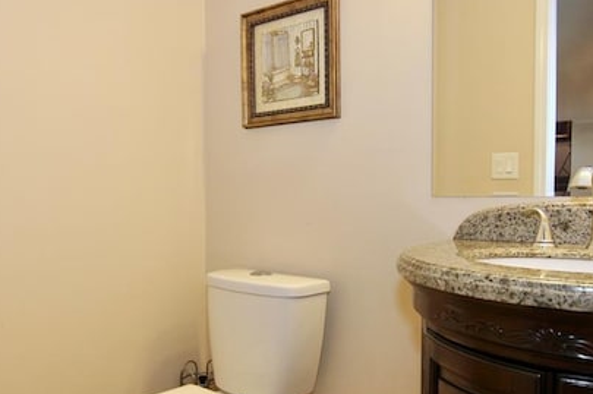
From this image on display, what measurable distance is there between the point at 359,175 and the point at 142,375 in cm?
101

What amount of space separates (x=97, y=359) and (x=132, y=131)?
751 millimetres

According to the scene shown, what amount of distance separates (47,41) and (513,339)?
4.79 ft

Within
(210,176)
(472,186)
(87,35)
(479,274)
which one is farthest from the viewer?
(210,176)

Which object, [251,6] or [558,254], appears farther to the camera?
[251,6]

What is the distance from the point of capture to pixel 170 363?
1.78 metres

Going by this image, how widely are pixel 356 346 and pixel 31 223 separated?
101 centimetres

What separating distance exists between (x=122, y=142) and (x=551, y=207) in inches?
51.0

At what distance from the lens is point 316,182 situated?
1583 millimetres

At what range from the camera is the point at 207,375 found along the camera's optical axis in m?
1.83

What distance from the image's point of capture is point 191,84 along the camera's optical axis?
188 cm

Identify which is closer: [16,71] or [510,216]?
[510,216]

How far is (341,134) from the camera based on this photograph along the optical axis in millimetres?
1527

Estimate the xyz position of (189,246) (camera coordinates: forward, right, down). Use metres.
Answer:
(1.86, -0.40, 0.19)

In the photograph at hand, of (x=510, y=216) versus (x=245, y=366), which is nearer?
(x=510, y=216)

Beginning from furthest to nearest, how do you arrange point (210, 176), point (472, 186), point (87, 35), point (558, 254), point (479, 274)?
point (210, 176)
point (87, 35)
point (472, 186)
point (558, 254)
point (479, 274)

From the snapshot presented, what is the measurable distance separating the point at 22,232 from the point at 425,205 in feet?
3.71

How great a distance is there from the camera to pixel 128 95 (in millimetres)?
1679

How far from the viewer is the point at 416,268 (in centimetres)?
82

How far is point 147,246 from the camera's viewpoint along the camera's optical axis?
1.72 meters

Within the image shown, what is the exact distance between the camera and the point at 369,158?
1.47 m

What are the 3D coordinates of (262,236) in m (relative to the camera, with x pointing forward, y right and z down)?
(1.72, -0.12, 0.14)

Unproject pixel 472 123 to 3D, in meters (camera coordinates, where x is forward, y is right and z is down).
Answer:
(1.37, 0.49, -0.20)
